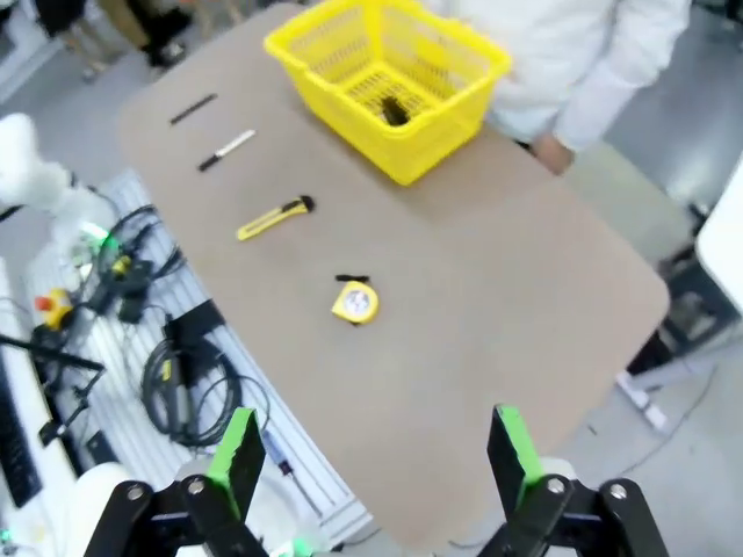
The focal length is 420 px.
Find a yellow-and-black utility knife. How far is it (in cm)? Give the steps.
Position in the image: (274, 216)
Edges: (237, 233), (313, 200)
Size in pixels = √((313 − 237)² + (233 − 200)²) = 83 px
Actual size ≈ 14.3 cm
Depth = focal length × actual size ÷ size in pixels = 420 × 14.3 ÷ 83 = 72.4 cm
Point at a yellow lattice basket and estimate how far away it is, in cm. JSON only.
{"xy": [390, 81], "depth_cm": 79.0}
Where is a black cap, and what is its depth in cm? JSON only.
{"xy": [226, 150], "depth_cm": 78.1}
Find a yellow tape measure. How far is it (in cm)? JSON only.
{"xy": [354, 302], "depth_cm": 62.2}
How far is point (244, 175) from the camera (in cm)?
75.6
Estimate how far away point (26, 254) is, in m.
1.890
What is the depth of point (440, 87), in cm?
72.5
